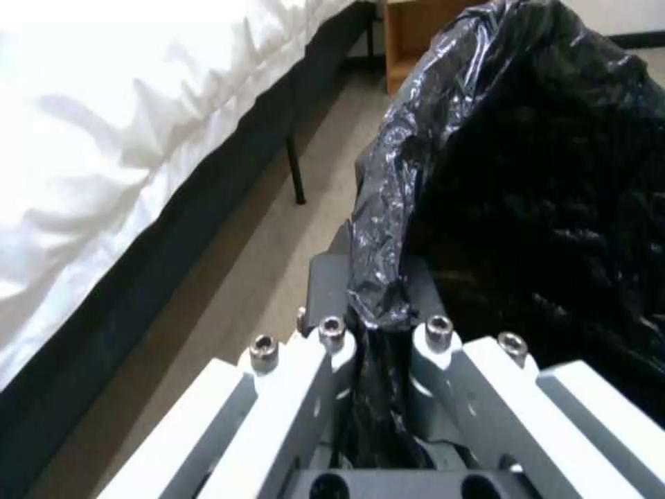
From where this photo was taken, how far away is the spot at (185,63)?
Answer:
18.4 inches
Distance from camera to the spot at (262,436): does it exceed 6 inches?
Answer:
No
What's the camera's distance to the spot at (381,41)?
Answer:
68.1 inches
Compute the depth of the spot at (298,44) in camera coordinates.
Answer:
30.0 inches
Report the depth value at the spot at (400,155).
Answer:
4.3 inches
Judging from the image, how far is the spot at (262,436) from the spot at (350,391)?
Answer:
1.4 inches
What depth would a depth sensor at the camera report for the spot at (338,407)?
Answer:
3.7 inches
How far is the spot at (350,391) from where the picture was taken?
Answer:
3.7 inches
